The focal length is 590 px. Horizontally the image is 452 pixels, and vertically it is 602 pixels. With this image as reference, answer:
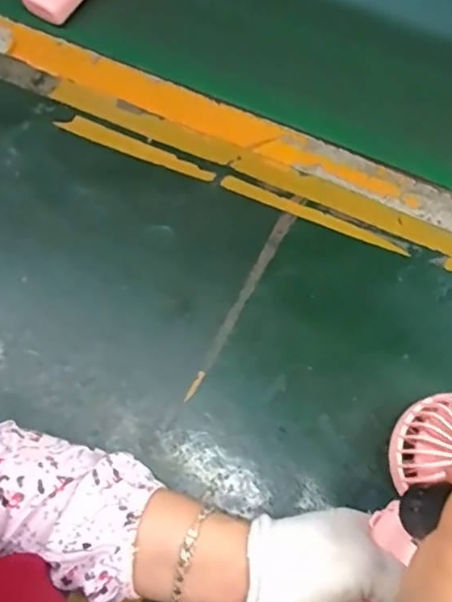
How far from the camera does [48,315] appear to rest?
47.4 centimetres

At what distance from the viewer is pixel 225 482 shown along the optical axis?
41.7cm

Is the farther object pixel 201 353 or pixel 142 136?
pixel 142 136

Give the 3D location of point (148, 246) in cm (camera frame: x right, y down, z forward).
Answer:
(-6.3, -4.4, 49.6)

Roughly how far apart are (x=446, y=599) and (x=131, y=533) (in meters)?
0.179

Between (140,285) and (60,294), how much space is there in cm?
6.2

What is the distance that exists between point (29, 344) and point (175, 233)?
5.67 inches

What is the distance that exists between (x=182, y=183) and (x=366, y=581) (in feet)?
1.127

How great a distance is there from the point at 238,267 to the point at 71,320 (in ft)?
0.449

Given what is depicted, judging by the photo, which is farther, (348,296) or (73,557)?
(348,296)

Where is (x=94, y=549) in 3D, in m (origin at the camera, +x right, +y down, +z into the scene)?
(-0.074, 0.142, 0.338)

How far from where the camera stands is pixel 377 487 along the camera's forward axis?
40.7 centimetres

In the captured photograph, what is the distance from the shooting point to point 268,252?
484mm

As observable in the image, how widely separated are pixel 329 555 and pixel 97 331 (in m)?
0.245

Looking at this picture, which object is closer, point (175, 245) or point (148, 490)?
point (148, 490)

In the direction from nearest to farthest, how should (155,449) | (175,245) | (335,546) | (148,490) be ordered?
(335,546)
(148,490)
(155,449)
(175,245)

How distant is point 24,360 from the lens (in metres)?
0.461

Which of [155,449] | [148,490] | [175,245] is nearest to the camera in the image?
[148,490]

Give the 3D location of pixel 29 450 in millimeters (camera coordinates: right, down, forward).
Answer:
(-119, 92, 368)

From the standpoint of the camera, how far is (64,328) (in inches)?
18.44

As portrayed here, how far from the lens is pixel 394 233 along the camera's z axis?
485 mm

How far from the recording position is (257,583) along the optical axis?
0.320m

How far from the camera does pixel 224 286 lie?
1.565 ft
